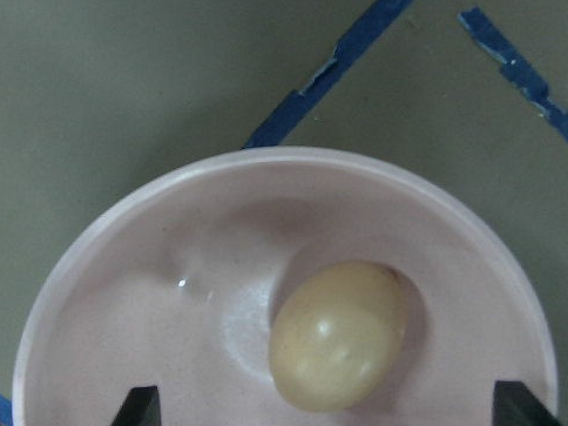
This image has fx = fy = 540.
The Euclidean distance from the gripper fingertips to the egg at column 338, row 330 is 1 in.
